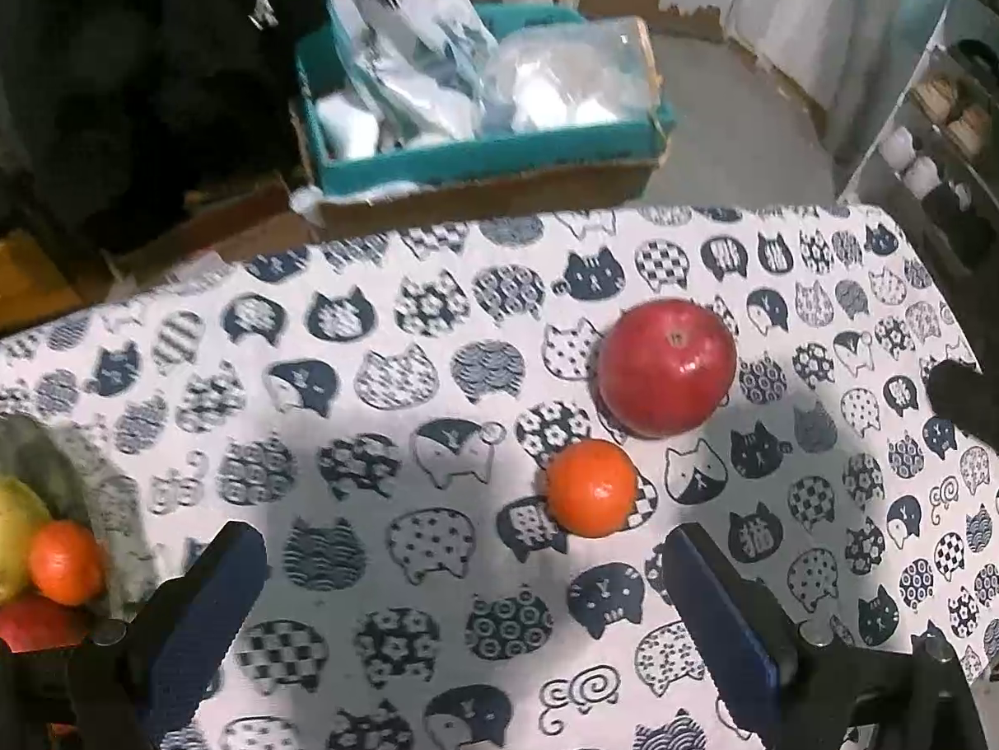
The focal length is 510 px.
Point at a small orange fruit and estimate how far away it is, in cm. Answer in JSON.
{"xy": [590, 479], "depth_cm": 21.4}
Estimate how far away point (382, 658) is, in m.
0.201
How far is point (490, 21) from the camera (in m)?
0.512
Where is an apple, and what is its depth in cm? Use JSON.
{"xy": [668, 359], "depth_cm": 22.4}
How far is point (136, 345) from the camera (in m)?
0.262
